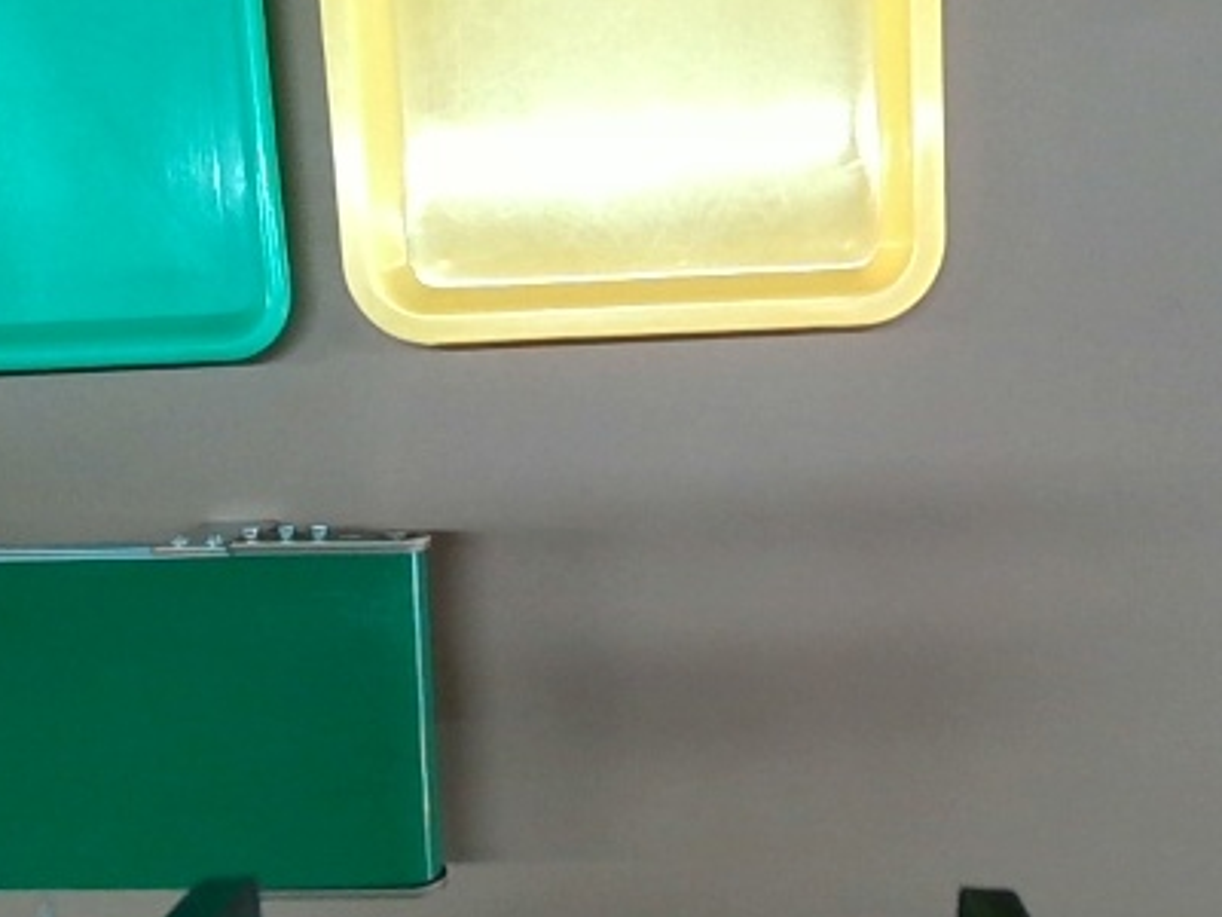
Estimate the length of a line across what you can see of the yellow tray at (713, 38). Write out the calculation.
True size ≈ 26.3 cm
Opposite edges: (329, 45), (940, 35)
Size in the image = √((940 - 329)² + (45 - 35)²) = 611 px
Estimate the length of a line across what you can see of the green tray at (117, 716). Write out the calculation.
True size ≈ 14.9 cm
Opposite edges: (75, 551), (78, 887)
Size in the image = √((78 - 75)² + (887 - 551)²) = 336 px
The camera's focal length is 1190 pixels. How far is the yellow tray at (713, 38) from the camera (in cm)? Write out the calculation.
Distance = focal length · true size / size in the image = 1190 · 26.3 / 611 = 51.2 cm
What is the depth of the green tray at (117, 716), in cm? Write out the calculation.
Distance = focal length · true size / size in the image = 1190 · 14.9 / 336 = 52.8 cm
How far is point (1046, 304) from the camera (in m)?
0.55
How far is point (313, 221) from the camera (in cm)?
53.9
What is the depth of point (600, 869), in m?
0.58
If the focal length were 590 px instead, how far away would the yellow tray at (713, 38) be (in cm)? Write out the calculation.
Distance = focal length · true size / size in the image = 590 · 26.3 / 611 = 25.4 cm
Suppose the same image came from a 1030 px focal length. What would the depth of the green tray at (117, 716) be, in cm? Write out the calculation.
Distance = focal length · true size / size in the image = 1030 · 14.9 / 336 = 45.7 cm
